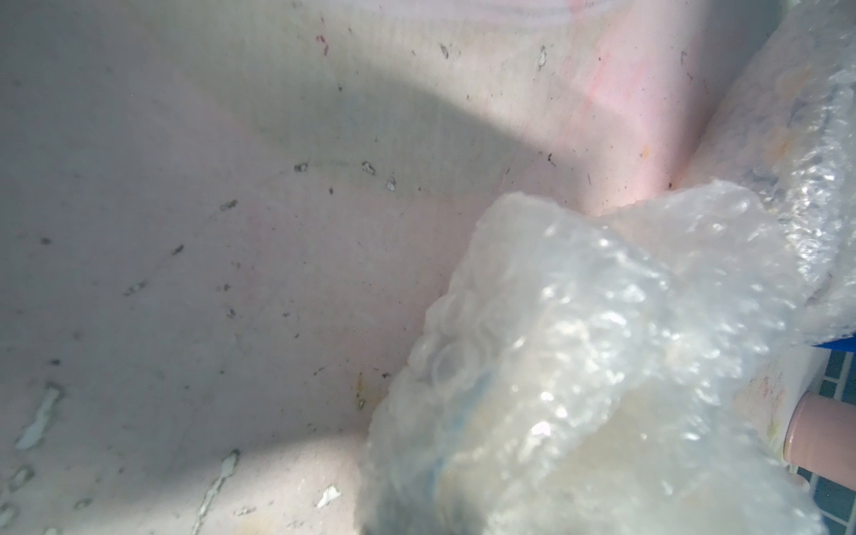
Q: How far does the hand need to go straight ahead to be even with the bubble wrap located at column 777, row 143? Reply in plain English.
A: Something like 9.2 cm.
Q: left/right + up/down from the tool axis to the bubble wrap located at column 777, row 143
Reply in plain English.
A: The move is 16.9 cm to the right and 7.9 cm up.
